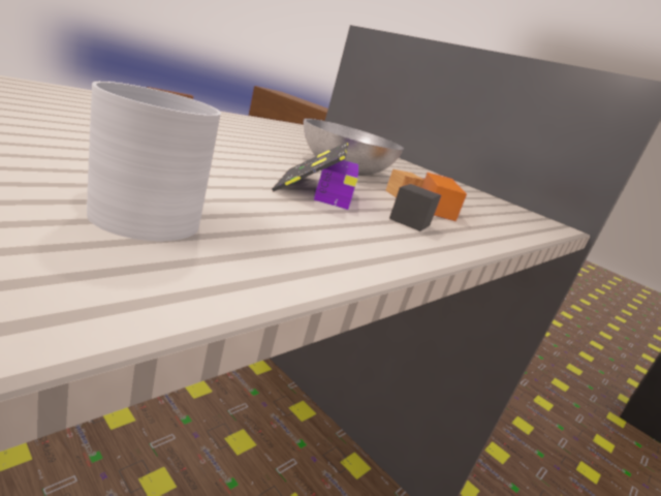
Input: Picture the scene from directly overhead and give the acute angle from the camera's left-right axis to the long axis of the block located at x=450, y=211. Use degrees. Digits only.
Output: 87
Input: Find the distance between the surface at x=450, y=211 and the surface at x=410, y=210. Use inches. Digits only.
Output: 5
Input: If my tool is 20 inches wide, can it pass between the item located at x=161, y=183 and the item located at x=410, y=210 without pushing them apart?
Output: nope
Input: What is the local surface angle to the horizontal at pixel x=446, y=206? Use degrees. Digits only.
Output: 90
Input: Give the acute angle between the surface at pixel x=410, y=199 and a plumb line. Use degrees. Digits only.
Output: 0
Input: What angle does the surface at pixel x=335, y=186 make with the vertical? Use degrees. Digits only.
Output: 0
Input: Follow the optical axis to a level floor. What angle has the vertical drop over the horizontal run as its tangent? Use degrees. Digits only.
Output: 21
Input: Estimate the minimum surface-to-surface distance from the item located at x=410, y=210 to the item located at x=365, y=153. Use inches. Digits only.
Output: 6
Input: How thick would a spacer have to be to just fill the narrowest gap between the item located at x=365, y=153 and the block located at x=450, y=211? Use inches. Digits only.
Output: 2
